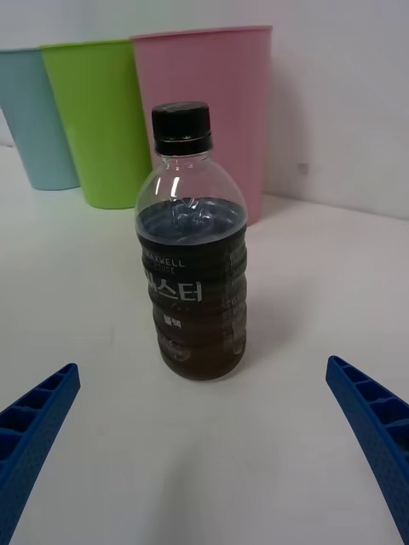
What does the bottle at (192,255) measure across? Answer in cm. Approximately 6.1cm.
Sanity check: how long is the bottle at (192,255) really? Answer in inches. Approximately 7.0in.
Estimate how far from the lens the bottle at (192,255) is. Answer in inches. Approximately 7.1in.
